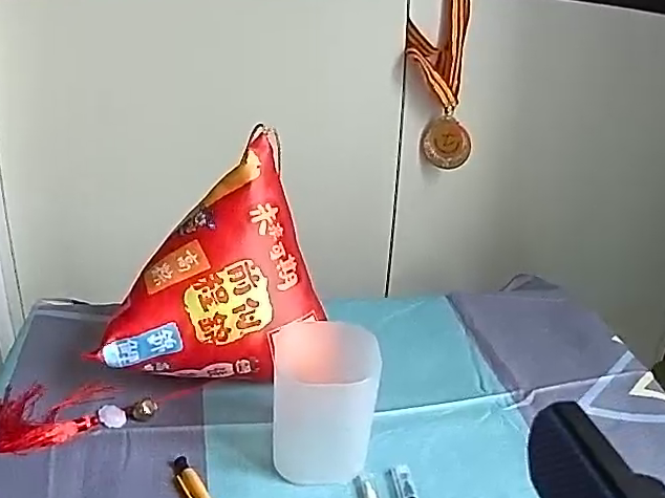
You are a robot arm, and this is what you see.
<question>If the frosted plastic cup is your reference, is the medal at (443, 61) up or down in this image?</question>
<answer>Up</answer>
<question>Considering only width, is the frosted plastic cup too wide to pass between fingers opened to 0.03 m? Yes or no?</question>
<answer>Yes</answer>
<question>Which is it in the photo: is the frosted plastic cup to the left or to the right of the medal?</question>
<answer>Left</answer>
